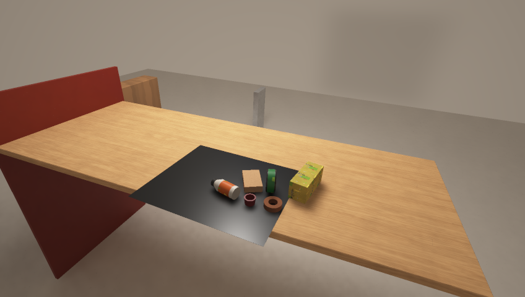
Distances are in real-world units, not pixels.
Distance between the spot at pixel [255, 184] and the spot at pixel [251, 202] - 9 centimetres
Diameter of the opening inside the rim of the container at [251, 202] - 3 centimetres
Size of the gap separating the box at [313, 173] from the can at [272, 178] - 5 centimetres
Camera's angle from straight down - 62 deg
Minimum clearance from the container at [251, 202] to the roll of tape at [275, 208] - 3 centimetres
